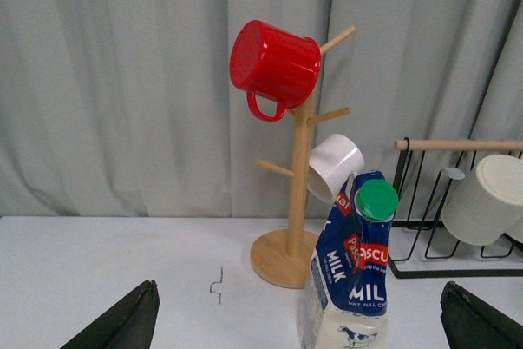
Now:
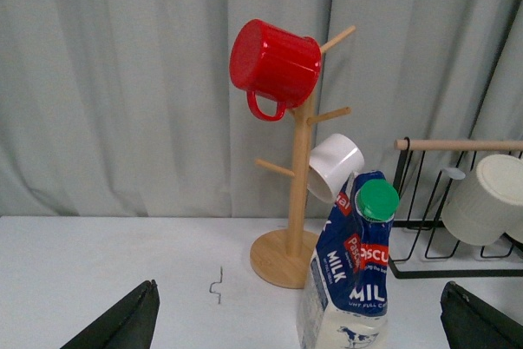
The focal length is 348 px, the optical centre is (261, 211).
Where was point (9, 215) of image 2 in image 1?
[10, 215]
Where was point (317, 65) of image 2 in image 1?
[316, 65]
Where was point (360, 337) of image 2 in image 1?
[360, 336]
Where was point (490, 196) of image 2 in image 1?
[490, 196]
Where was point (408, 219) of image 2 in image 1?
[408, 219]
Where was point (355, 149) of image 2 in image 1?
[355, 149]
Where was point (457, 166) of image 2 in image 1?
[457, 166]
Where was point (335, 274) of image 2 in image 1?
[334, 274]
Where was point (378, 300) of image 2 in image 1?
[378, 300]
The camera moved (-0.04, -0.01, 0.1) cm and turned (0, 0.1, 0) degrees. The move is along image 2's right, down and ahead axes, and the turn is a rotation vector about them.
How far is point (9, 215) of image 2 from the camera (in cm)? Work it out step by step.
Same point in image 1: (10, 215)
Lens distortion: small
With the camera's turn undone = (10, 215) rotated by (0, -0.1, 0) degrees = (9, 215)
Disparity in x = 9 − 9 = 0 px, too small to triangulate
Estimated depth ≈ 60.1 cm
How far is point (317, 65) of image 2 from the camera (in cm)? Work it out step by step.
Same point in image 1: (316, 65)
Lens distortion: small
With the camera's turn undone = (316, 65) rotated by (0, -0.1, 0) degrees = (315, 65)
Disparity in x = 315 − 317 = -2 px, too small to triangulate
Estimated depth ≈ 33.4 cm
